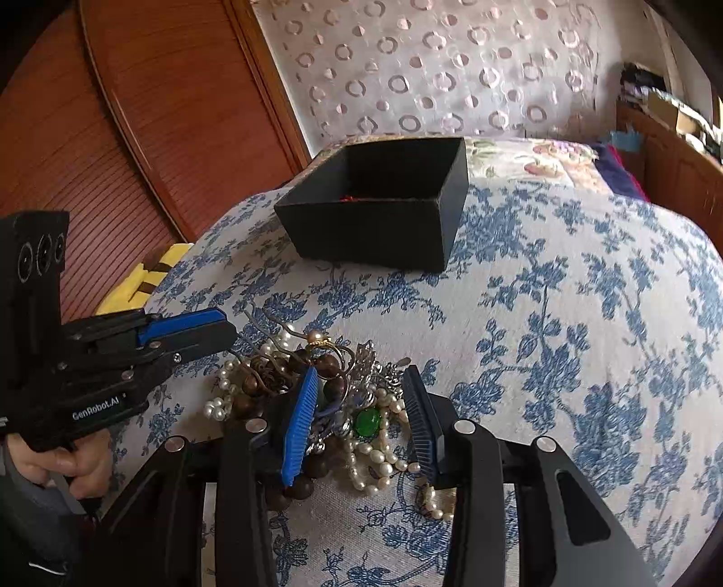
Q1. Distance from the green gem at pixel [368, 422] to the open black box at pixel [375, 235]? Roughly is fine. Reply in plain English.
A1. The green gem at pixel [368, 422] lies at a distance from the open black box at pixel [375, 235] of about 0.12 m.

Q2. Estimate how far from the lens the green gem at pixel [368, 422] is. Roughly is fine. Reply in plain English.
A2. The distance between the camera and the green gem at pixel [368, 422] comes out to 0.12 m.

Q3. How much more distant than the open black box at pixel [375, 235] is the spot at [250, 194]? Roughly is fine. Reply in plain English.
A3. From the viewpoint, the spot at [250, 194] is farther than the open black box at pixel [375, 235] by approximately 0.87 m.

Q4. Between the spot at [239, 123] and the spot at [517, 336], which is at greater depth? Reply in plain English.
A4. Between the spot at [517, 336] and the spot at [239, 123], the one that lies farther from the camera is the spot at [239, 123].

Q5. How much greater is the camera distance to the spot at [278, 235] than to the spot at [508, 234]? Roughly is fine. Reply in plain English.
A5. The difference in camera distance, the spot at [278, 235] minus the spot at [508, 234], is 0.10 m.

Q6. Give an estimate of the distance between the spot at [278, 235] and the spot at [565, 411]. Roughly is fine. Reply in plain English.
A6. The Euclidean distance from the spot at [278, 235] to the spot at [565, 411] measures 0.29 m.

